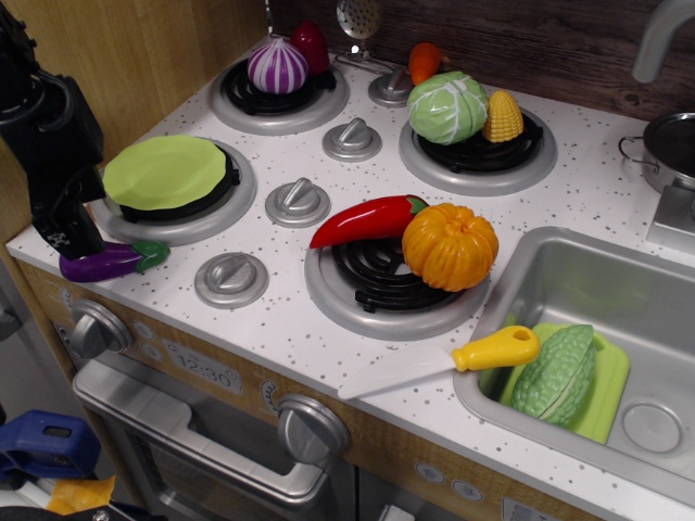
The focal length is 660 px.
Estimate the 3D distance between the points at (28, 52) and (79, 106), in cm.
3.8
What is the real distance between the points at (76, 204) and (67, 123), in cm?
5.1
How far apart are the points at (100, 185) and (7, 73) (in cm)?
12.5
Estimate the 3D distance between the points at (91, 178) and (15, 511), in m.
0.260
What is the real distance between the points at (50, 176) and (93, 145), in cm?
3.2
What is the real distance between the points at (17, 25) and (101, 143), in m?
0.080
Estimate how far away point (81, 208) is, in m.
0.408
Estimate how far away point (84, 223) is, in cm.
40.7
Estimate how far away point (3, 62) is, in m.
0.351
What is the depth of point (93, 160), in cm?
40.4
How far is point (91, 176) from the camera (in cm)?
46.4
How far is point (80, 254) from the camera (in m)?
0.437
